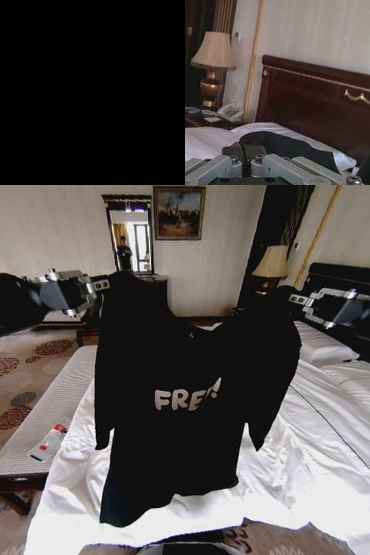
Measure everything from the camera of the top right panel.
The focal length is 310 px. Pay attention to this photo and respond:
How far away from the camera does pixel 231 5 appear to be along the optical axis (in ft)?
9.82

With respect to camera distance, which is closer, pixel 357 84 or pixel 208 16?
pixel 357 84

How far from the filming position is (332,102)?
2183mm

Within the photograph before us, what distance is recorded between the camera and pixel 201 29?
148.21 inches

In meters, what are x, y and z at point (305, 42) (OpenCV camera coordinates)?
(0.205, -0.380, 2.389)

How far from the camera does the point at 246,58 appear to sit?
2857mm

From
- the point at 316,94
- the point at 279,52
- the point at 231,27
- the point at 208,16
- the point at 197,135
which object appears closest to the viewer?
the point at 197,135

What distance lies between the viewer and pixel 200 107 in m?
2.88

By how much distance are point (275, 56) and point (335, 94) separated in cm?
66.7

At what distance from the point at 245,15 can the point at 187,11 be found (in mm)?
1178

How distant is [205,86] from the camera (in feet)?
9.20

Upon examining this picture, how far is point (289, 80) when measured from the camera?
2.44 meters

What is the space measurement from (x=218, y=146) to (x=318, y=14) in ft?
3.99

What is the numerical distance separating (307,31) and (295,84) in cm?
41.1

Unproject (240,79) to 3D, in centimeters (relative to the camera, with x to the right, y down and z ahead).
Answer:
(-35.2, -12.6, 291.2)

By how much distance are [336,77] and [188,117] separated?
3.997 ft

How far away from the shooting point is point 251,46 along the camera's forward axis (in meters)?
2.81

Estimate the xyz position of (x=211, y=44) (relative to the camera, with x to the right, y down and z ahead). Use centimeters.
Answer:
(-59.8, -43.6, 271.2)

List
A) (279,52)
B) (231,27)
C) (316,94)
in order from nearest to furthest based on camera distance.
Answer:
1. (316,94)
2. (279,52)
3. (231,27)

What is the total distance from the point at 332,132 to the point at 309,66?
49.1 centimetres

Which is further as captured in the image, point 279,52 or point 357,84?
point 279,52

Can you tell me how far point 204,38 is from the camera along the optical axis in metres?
2.75
